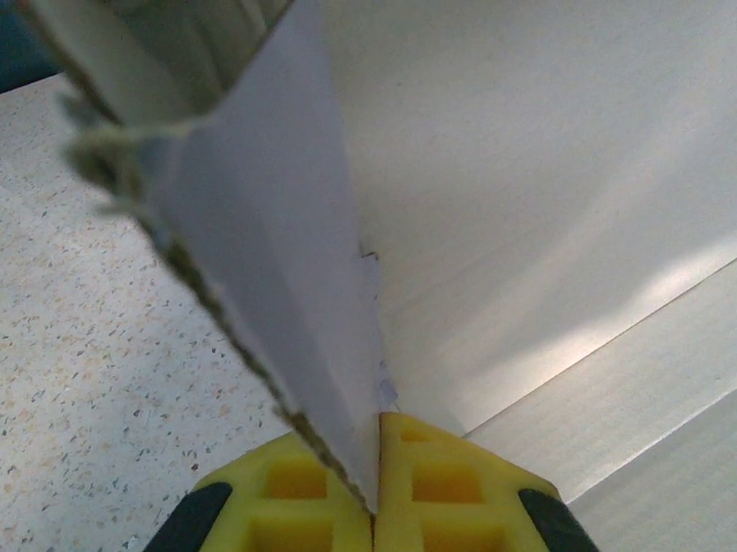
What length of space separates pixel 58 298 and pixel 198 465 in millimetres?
139

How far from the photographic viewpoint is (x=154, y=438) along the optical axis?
0.163m

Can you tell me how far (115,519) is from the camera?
0.149 m

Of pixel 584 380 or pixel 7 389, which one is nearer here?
pixel 584 380

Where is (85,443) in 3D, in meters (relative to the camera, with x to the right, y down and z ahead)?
(-0.109, 0.065, 0.170)

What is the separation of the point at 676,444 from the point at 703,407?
0.045ft

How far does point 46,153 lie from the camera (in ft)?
1.130

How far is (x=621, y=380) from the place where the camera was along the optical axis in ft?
0.434

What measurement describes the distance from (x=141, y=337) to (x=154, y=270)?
0.040 meters

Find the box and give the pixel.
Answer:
(265,219)

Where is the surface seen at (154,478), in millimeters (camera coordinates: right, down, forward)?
(-74, 71, 154)

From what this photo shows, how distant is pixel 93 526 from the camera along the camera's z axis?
149 millimetres

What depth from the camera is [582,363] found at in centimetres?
13.8

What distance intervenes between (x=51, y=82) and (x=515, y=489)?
568 millimetres

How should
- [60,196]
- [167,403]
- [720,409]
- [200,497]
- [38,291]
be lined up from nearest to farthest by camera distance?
[200,497] → [720,409] → [167,403] → [38,291] → [60,196]

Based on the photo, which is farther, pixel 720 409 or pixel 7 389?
pixel 7 389

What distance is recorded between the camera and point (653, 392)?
128 millimetres

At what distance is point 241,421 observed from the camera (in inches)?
6.22
